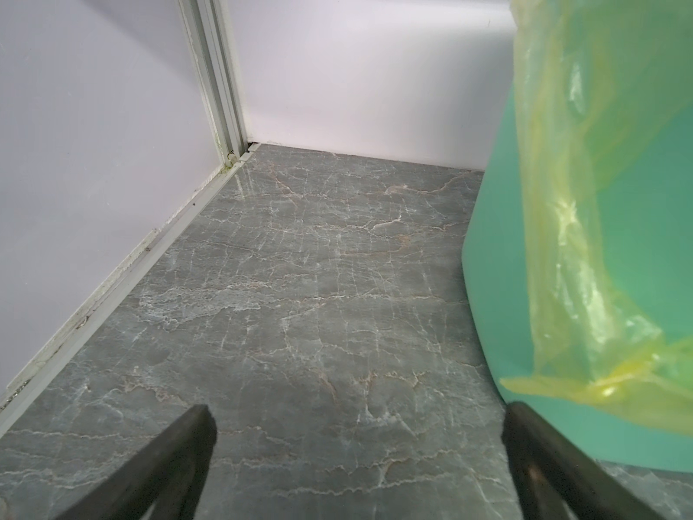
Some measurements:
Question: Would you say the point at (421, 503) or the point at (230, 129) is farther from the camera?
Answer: the point at (230, 129)

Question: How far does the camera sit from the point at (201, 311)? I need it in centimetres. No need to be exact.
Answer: 24cm

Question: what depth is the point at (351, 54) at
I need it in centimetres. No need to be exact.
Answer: 36cm

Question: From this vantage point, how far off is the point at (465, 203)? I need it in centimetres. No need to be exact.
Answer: 34cm

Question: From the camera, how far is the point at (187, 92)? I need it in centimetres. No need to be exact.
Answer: 36cm

